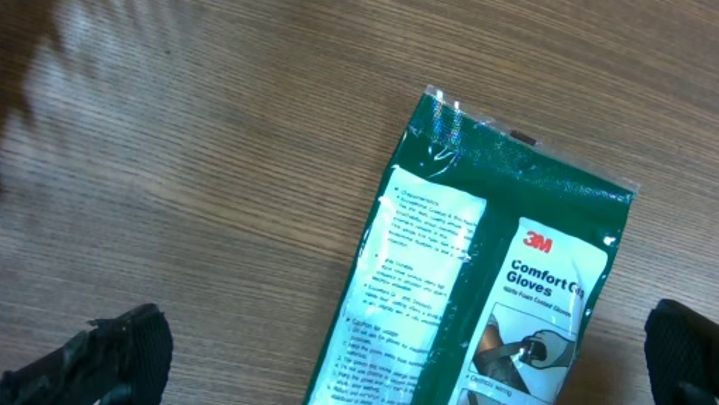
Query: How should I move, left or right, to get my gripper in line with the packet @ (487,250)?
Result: right
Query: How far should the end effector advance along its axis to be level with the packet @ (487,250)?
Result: approximately 123 millimeters
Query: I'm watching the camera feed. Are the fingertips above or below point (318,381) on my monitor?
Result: above
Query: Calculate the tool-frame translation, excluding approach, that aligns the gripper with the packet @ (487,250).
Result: right: 41 millimeters, down: 70 millimeters
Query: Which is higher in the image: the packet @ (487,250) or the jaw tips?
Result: the packet @ (487,250)
